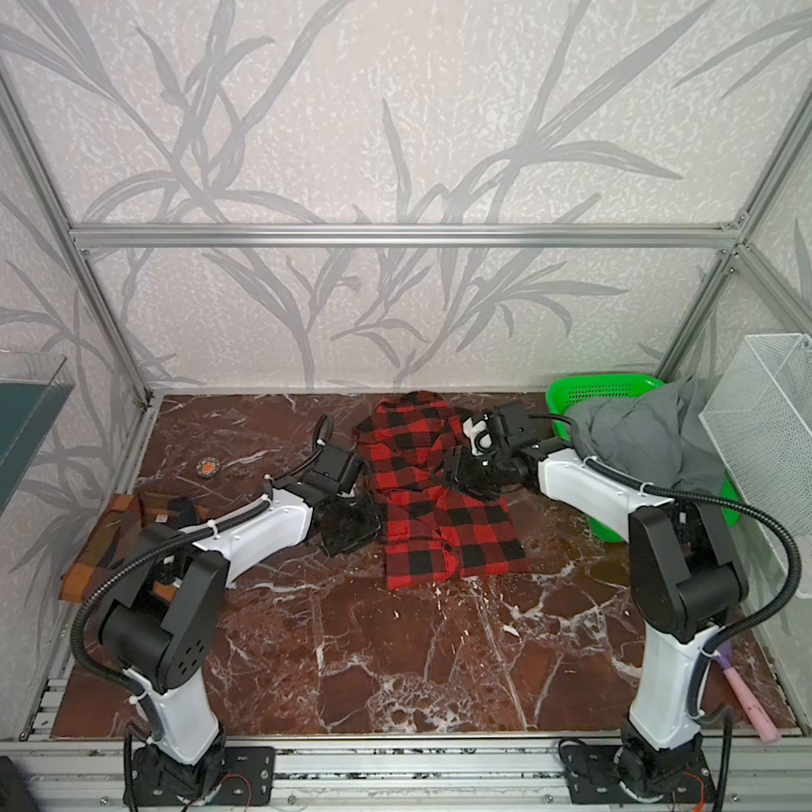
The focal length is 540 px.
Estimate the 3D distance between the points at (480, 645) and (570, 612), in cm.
17.2
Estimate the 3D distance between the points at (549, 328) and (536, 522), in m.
0.432
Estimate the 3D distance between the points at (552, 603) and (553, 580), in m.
0.041
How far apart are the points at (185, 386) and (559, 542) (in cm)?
90.6
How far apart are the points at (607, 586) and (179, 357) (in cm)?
99.9
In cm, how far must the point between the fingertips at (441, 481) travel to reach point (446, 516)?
6.5
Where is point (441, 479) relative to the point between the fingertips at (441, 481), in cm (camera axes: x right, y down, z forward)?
-0.8, -0.8, -7.8
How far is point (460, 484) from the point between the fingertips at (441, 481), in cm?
10.2
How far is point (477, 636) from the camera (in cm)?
89.0
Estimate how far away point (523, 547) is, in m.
0.994
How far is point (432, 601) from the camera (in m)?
0.929
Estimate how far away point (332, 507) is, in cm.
71.7
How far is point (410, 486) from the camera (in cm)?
104.1
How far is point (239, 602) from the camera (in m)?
0.931
